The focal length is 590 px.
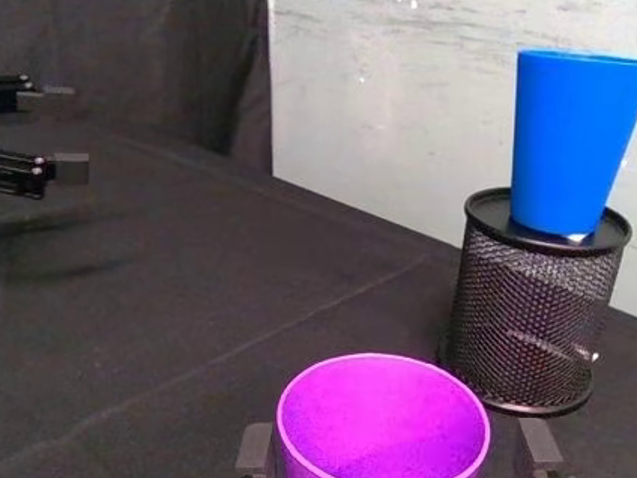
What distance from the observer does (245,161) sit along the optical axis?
3.525 ft

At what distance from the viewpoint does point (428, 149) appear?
2.754 feet

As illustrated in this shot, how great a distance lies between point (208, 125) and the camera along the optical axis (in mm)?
1000

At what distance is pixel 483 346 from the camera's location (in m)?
0.305

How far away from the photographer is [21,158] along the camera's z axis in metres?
0.347

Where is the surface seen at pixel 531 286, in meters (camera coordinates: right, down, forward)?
(0.102, 0.023, 0.277)

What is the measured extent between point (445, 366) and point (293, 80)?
77.3 cm

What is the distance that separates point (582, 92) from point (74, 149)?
62.0 cm

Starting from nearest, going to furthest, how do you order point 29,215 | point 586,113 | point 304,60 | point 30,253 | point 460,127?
1. point 586,113
2. point 30,253
3. point 29,215
4. point 460,127
5. point 304,60

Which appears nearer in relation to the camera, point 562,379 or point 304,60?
point 562,379

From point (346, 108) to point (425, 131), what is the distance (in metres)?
0.162

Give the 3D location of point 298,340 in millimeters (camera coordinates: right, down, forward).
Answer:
(-12, 62, 361)

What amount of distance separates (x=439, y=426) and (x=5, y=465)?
0.190m

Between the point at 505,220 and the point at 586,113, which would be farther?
the point at 505,220

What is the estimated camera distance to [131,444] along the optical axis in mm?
274

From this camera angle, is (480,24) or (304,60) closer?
(480,24)

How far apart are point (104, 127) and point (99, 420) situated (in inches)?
24.43

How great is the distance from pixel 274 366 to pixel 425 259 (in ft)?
0.632

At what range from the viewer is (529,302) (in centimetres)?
28.0

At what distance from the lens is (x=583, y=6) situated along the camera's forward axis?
633 millimetres

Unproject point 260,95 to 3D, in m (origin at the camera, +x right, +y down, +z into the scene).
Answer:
(-0.100, -0.252, 1.052)

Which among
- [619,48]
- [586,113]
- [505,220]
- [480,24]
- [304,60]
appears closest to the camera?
[586,113]

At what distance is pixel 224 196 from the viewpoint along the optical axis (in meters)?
0.596
